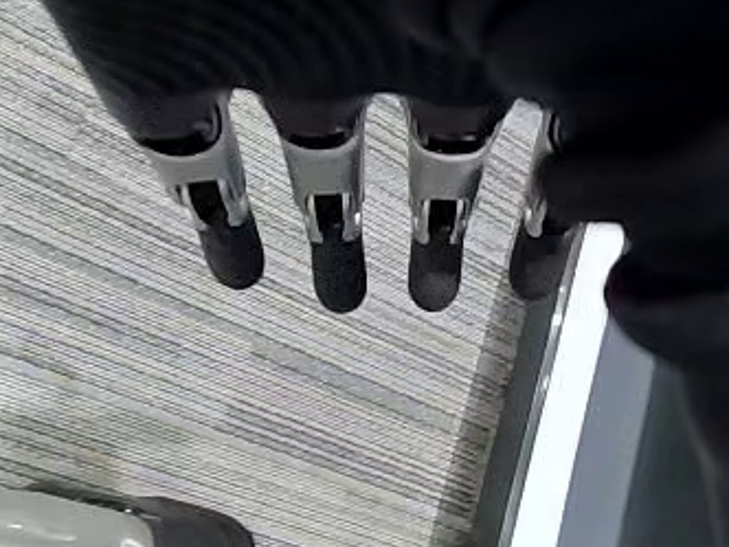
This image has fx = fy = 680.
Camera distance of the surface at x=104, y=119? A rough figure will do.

55 centimetres

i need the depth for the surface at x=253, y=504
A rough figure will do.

52 centimetres

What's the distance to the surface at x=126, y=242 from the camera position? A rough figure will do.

54 centimetres

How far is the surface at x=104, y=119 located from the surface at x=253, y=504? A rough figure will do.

31 centimetres

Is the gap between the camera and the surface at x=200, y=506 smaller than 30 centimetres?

No

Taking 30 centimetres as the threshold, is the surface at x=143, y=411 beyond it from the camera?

Yes

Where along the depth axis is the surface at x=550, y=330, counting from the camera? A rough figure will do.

54 centimetres

